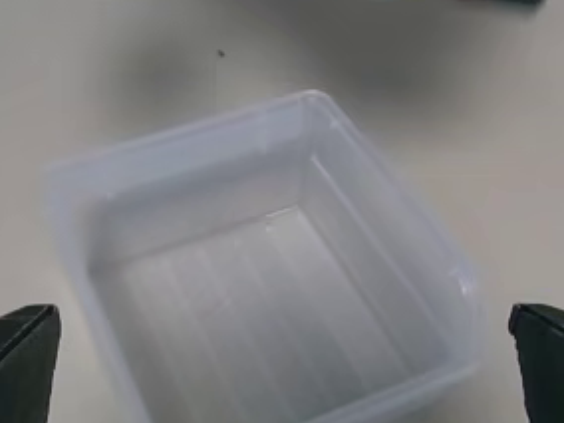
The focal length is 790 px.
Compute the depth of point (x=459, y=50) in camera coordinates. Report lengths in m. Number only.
0.396
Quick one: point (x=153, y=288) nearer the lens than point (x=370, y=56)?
Yes.
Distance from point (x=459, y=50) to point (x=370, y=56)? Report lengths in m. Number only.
0.045
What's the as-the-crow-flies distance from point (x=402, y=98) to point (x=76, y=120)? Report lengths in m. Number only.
0.146
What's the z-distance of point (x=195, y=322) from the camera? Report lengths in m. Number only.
0.262
